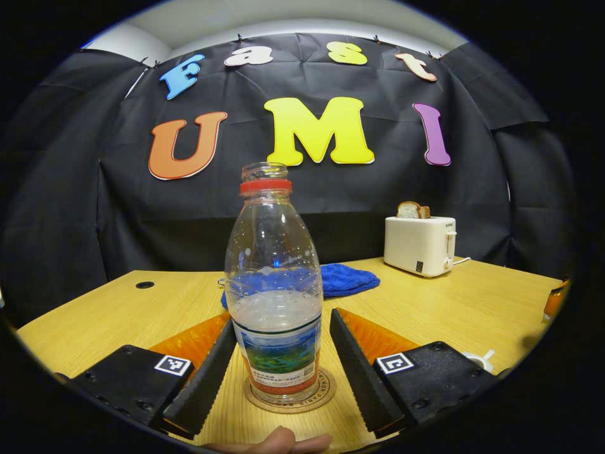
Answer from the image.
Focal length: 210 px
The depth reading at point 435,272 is 0.369 metres.
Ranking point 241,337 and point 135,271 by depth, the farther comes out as point 135,271.
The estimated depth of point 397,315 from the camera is 0.248 metres.
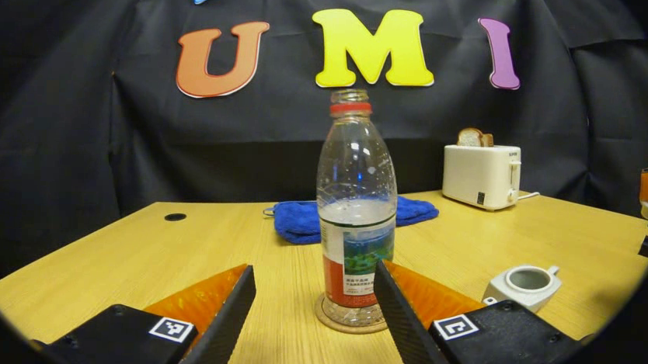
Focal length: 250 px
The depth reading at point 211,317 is 0.085 metres.
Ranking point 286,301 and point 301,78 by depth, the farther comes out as point 301,78.
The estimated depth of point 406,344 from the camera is 0.080 metres.
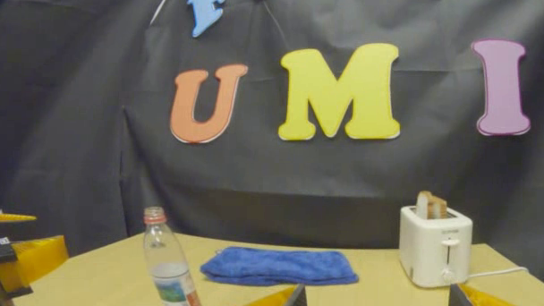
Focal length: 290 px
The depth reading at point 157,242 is 0.360 metres.
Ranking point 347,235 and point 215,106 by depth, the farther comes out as point 215,106.
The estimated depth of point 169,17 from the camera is 1.132 metres.
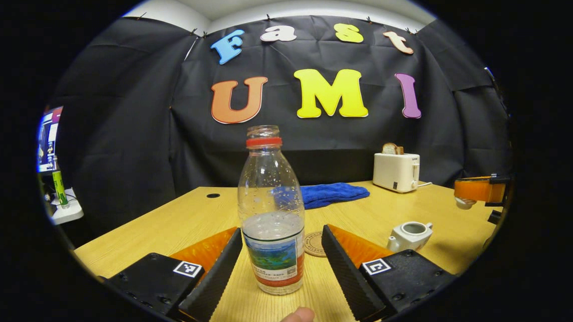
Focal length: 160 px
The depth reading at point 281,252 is 0.103 metres.
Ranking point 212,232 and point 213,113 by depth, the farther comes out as point 213,113.
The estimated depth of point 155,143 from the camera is 0.563 metres.
